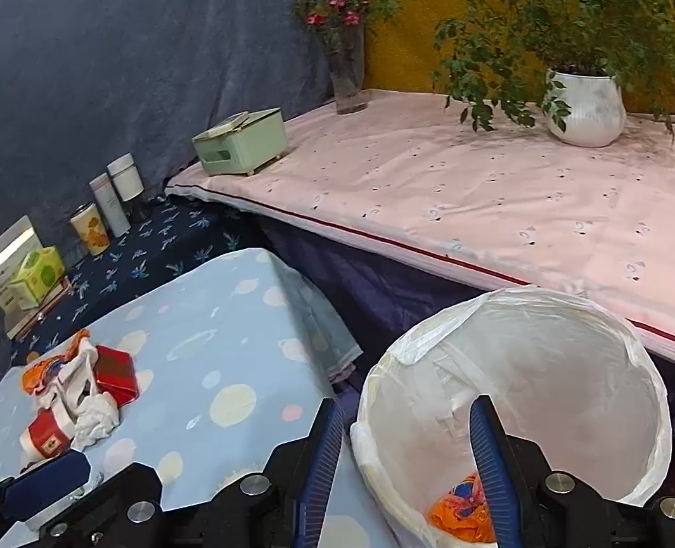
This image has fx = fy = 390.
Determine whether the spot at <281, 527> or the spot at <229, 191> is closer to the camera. spot at <281, 527>
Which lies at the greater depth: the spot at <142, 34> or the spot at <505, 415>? spot at <142, 34>
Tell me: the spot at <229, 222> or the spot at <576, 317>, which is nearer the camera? spot at <576, 317>
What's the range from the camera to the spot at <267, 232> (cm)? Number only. 100.8
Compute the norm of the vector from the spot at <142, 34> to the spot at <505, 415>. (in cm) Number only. 125.6
